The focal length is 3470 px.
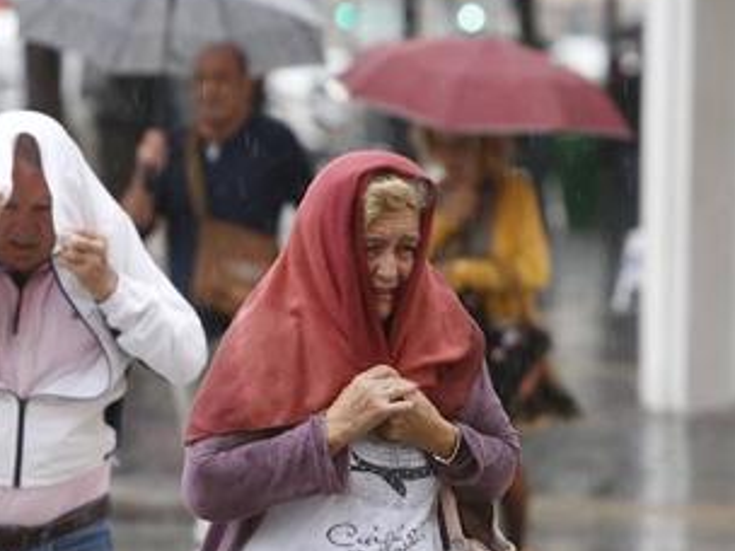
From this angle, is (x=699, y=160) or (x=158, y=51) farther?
(x=699, y=160)

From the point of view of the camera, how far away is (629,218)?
38674 mm

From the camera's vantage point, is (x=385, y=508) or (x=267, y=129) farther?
(x=267, y=129)

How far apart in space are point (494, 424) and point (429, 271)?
333 millimetres

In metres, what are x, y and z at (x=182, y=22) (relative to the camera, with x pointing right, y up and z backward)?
(-0.65, 0.89, -12.28)

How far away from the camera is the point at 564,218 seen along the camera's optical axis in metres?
40.5

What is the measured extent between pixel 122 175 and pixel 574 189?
16.9m

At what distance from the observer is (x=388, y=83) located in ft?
36.8

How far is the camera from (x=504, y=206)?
35.3ft

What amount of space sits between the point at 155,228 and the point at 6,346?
4.00 metres

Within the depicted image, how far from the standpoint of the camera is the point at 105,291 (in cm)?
674

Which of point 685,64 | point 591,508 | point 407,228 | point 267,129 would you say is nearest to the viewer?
point 407,228

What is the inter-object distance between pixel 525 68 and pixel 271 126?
1.02 m

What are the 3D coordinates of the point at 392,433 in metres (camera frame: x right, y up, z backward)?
(0.04, -0.27, -5.84)

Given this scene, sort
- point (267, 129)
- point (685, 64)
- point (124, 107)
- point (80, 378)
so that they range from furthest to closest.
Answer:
point (124, 107) > point (685, 64) > point (267, 129) > point (80, 378)

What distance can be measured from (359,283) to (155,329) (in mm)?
1079

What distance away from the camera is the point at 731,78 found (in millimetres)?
17213

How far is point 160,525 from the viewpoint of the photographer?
13.3 metres

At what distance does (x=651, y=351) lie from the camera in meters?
17.1

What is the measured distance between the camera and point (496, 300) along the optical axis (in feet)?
35.3

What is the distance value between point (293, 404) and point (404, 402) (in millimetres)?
220

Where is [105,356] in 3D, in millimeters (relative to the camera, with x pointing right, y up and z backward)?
(-523, -162, -6927)

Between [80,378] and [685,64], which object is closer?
[80,378]
